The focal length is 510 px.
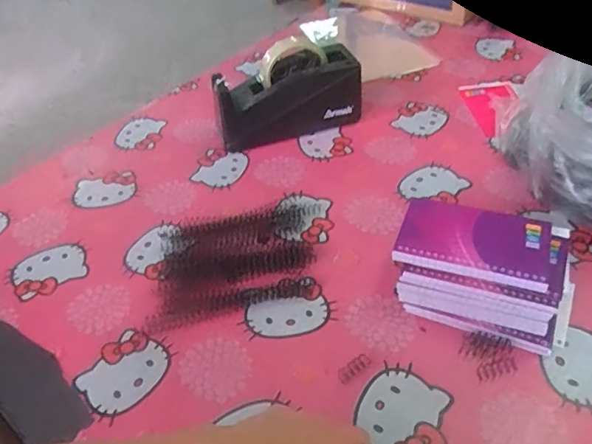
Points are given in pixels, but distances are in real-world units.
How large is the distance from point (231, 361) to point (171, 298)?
0.333 feet

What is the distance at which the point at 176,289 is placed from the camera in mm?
539

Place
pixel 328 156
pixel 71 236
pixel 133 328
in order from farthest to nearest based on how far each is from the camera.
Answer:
1. pixel 328 156
2. pixel 71 236
3. pixel 133 328

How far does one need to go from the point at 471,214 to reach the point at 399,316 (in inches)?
4.69

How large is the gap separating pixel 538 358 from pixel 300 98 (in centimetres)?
44.3

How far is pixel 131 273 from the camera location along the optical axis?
56.7 centimetres

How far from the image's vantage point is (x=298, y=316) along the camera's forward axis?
0.51m

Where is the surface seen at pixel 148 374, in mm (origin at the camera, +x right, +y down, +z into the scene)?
(-135, 140, 471)

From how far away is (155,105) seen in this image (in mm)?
830

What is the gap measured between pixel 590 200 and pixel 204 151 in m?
0.48

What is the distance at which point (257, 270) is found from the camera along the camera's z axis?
54.7cm

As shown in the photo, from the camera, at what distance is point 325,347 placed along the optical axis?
0.48m

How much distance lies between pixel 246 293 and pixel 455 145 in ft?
1.20

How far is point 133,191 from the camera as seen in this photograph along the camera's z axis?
68.2 cm

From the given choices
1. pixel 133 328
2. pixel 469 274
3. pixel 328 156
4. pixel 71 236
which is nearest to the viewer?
pixel 469 274

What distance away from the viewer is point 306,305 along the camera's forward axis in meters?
0.51

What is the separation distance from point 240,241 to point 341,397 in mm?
214

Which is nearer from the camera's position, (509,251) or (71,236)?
(509,251)

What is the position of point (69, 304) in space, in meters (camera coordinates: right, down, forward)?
(-0.238, 0.087, 0.538)

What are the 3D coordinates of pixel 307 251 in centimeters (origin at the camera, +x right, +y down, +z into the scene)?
(1.3, 3.3, 57.1)

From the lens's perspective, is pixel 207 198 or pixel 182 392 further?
pixel 207 198

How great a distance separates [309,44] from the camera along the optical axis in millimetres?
706

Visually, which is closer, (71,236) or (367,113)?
(71,236)
